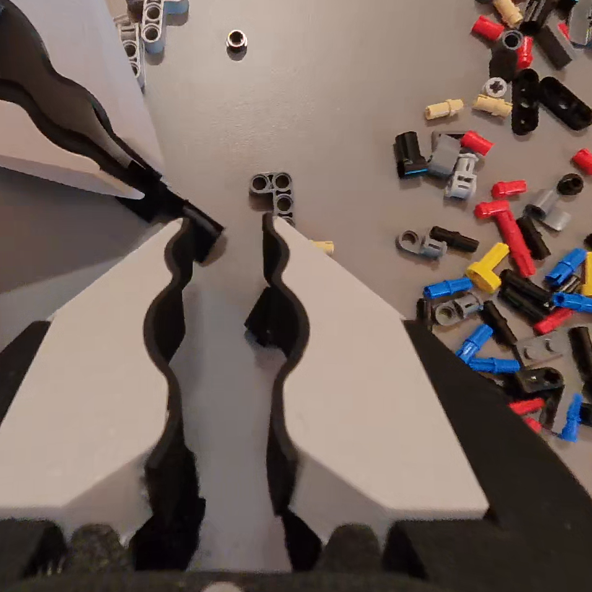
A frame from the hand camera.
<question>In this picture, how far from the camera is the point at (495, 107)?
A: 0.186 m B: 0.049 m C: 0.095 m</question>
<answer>A</answer>
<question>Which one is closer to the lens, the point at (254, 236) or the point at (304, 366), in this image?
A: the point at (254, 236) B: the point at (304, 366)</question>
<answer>B</answer>
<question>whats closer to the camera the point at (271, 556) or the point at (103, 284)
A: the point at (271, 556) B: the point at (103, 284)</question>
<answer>B</answer>
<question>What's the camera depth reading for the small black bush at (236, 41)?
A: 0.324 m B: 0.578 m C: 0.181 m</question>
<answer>C</answer>
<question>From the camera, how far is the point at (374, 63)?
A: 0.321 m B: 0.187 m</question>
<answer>B</answer>
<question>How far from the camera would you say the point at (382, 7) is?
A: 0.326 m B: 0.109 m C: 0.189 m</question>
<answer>C</answer>
